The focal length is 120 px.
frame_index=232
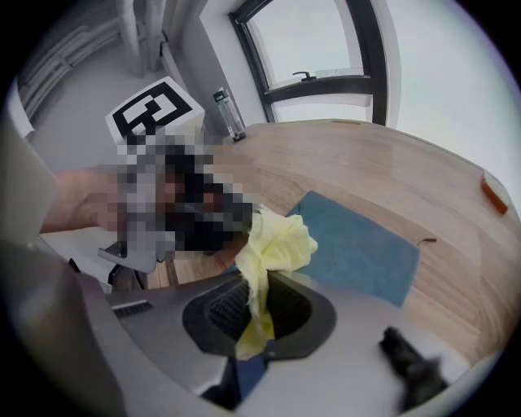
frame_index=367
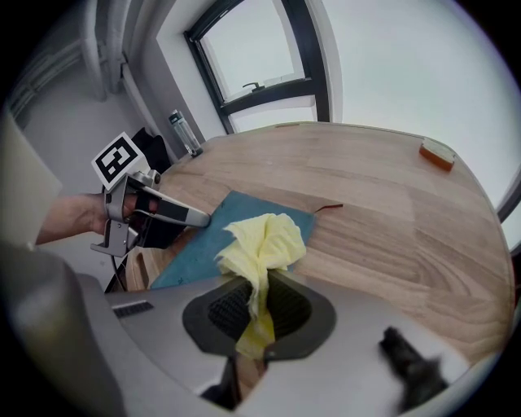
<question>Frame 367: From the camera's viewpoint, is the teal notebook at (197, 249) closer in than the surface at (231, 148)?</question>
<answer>Yes</answer>
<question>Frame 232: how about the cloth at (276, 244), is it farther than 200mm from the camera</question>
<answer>No</answer>
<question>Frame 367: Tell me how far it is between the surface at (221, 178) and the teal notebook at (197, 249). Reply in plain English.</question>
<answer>distance from the surface at (221, 178) to the teal notebook at (197, 249) is roughly 200mm</answer>
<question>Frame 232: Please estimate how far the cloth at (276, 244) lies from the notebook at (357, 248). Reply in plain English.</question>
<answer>The actual distance between the cloth at (276, 244) and the notebook at (357, 248) is close to 78mm.</answer>
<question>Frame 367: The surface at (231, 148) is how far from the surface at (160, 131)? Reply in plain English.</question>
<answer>The vector from the surface at (160, 131) to the surface at (231, 148) has a length of 1382mm.</answer>
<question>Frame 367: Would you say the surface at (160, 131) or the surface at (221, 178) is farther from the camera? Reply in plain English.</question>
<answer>Comparing how far the surface at (160, 131) and the surface at (221, 178) are from the camera, the farther is the surface at (160, 131).</answer>
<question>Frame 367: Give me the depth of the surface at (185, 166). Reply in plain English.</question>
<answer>The surface at (185, 166) has a depth from the camera of 543mm.</answer>
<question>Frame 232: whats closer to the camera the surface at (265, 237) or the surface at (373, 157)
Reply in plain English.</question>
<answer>Of the surface at (265, 237) and the surface at (373, 157), nearest the camera position is the surface at (265, 237).</answer>
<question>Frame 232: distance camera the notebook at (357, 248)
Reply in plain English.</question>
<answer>The depth of the notebook at (357, 248) is 97mm.</answer>
